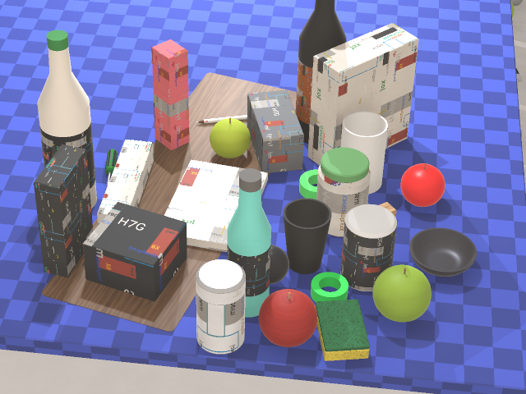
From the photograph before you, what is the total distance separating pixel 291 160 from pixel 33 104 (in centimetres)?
47.8

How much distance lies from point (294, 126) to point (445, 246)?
0.32m

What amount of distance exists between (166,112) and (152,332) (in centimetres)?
43.5

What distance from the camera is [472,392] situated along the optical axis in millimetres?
1671

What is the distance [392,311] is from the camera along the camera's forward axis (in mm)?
1710

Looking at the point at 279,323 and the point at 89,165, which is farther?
the point at 89,165

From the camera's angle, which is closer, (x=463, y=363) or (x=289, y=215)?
(x=463, y=363)

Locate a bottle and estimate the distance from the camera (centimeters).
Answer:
(251, 240), 166.1 centimeters

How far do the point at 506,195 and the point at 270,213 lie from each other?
381mm

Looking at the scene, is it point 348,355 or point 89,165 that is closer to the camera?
point 348,355

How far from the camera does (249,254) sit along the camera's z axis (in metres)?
1.68

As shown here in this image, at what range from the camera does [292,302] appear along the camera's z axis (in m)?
1.67

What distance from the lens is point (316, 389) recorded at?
2899mm

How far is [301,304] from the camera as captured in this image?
1.67m

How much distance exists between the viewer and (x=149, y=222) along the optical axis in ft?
5.89

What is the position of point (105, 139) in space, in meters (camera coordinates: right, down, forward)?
(-0.263, -0.097, 2.073)

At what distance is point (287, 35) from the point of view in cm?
234.4

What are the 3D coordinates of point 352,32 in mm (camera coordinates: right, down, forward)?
(170, -314, 2359)
